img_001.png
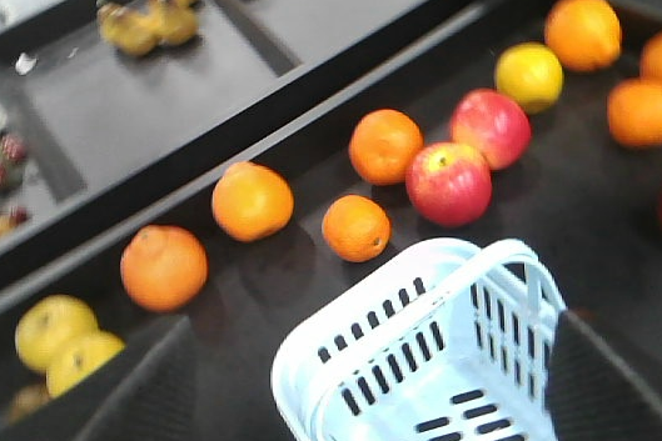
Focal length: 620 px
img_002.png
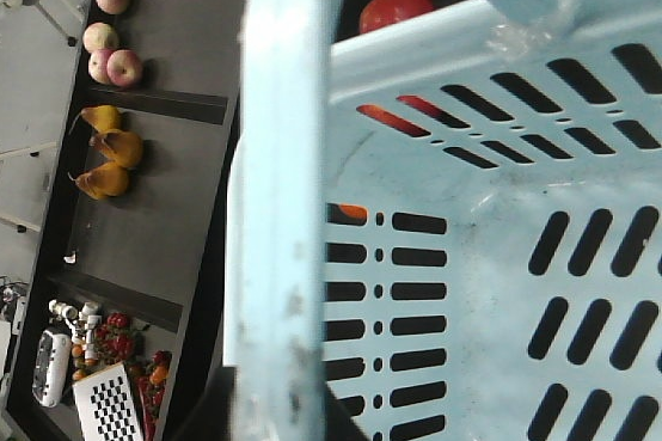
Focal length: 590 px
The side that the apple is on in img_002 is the left.
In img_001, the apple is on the right.
